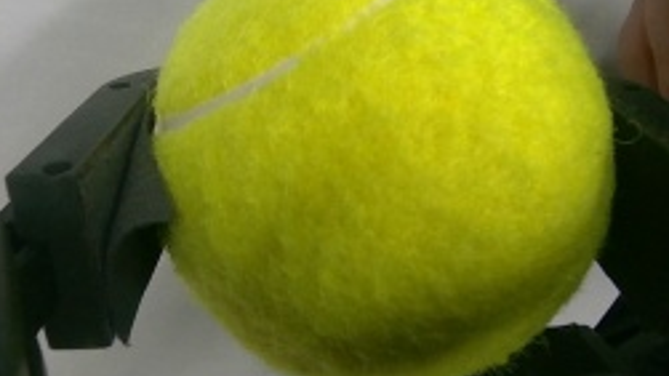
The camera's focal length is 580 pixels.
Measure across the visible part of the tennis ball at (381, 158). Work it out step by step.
Real size ≈ 5.4 cm
Opposite edges: (158, 158), (611, 158)
Size in the image = 611 - 158 = 453 px
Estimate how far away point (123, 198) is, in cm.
7.3
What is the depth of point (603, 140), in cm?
6.7
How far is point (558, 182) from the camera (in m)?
0.061
